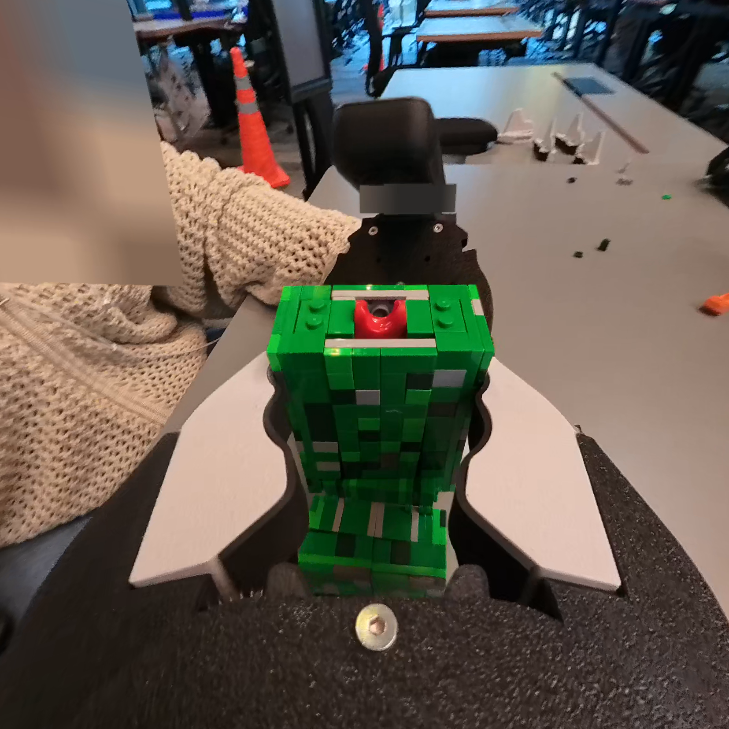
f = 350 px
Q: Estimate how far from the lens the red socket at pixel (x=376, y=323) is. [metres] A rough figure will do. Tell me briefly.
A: Somewhere near 0.1 metres.
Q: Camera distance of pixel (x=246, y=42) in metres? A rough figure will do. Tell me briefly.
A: Its depth is about 3.0 metres.
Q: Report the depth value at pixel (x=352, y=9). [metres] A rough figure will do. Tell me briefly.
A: Looks like 4.3 metres.
